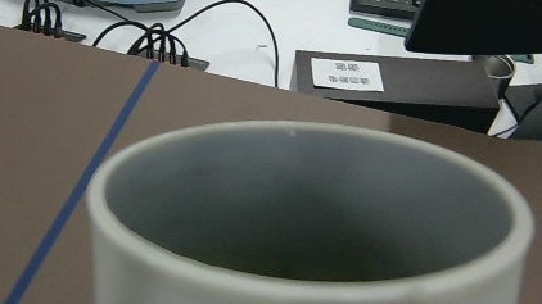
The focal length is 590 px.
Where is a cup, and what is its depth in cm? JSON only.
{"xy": [275, 255], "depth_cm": 16.0}
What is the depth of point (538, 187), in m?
0.531
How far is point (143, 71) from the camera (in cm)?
62.1
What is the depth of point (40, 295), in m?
0.440
